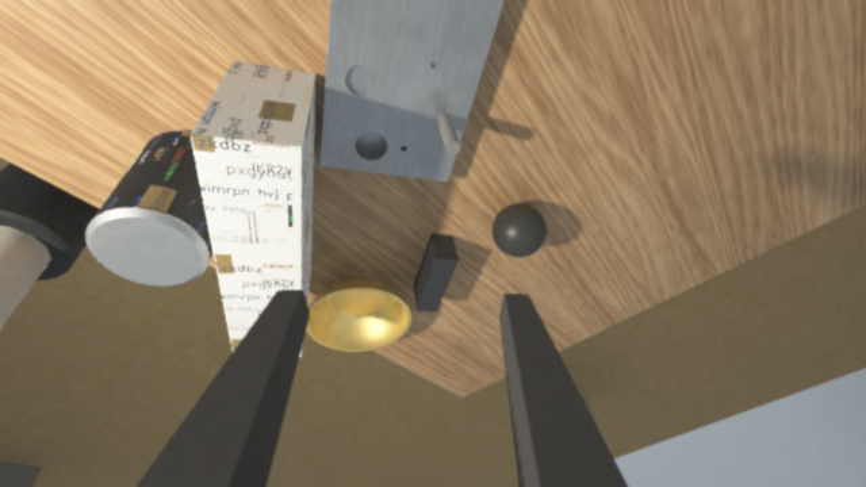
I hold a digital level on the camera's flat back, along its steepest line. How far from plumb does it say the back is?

~46 degrees

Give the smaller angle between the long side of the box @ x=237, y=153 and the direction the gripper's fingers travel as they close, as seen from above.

~79 degrees

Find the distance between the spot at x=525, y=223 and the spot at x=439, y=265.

~99 mm

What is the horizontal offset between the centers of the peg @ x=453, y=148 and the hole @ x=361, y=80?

~73 mm

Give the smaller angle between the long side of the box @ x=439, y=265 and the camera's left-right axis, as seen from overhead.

~75 degrees

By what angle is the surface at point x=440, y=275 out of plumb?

~90 degrees

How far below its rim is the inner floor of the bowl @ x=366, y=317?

~37 mm

